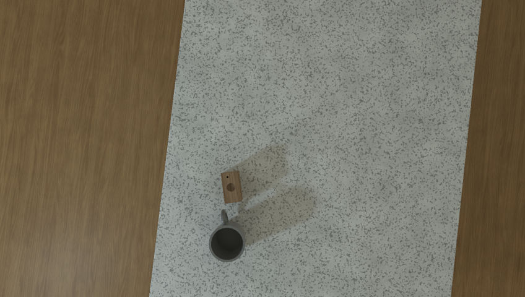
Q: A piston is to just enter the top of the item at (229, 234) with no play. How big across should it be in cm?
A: 7.0
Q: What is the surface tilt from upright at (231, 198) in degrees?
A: 90
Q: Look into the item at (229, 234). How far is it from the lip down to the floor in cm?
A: 8.9
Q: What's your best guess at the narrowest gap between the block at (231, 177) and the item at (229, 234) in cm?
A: 1.4
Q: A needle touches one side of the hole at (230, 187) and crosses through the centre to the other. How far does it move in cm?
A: 1.9
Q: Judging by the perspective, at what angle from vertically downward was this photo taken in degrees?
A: 1
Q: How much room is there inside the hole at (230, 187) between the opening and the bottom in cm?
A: 0.7
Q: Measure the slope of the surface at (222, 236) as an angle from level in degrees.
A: 0
